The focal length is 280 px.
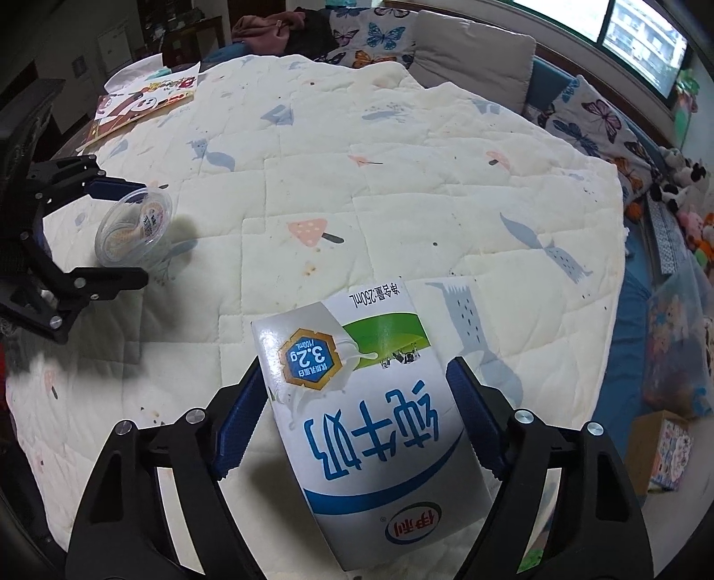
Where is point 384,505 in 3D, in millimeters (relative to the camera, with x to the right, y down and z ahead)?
(8, 71, 69)

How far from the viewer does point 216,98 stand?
0.965 feet

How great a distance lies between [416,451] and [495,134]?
314mm

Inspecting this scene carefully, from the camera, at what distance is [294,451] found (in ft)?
0.249

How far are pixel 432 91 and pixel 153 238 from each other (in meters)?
0.361

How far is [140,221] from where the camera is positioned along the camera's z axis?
0.486 feet

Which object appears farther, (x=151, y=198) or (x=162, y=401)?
(x=151, y=198)

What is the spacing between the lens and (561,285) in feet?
0.542

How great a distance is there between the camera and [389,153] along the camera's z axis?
22.0cm

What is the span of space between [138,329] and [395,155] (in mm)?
242

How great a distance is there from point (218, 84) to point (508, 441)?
0.551m

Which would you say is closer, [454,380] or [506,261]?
[454,380]

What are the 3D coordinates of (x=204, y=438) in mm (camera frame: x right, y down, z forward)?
(-46, 45, 63)

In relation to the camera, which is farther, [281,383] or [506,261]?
[506,261]

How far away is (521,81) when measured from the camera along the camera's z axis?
80.1 cm

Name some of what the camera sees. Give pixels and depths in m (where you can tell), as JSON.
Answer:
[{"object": "small printed box", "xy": [664, 451]}, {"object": "colourful picture book", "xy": [142, 103]}, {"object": "cup", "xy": [133, 228], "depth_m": 0.147}]

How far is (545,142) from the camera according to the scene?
250mm

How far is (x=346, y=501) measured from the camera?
68 mm
